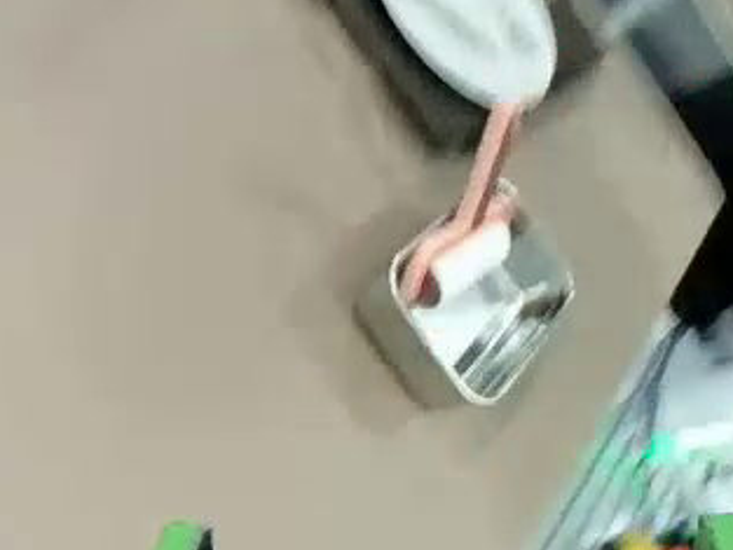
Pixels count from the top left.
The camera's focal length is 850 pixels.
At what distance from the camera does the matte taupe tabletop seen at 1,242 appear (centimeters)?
47.1 cm
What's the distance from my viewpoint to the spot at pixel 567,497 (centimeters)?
90.3 cm
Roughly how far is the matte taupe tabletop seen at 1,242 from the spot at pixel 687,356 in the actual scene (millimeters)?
954 mm
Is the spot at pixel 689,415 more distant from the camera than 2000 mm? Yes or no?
no
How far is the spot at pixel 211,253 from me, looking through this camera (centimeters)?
55.9 cm
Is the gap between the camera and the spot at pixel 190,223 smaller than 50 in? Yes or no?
yes
